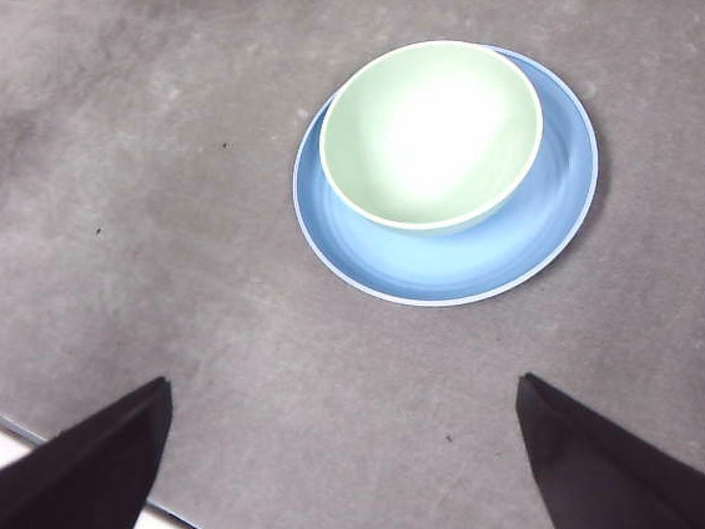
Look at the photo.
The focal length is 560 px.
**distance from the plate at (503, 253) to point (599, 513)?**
around 28.4 centimeters

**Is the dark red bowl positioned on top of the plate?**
The bowl is pale green, not dark red.

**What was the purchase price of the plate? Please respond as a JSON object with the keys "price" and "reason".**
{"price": null, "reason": "The purchase price cannot be determined from the photo."}

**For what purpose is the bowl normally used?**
Holding or serving food.

